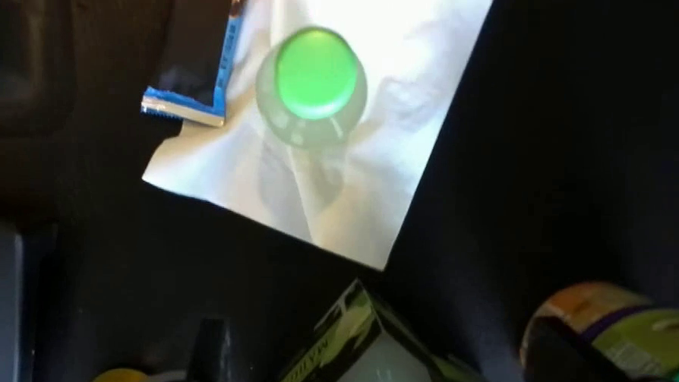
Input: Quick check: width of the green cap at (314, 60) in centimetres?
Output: 2.5 centimeters.
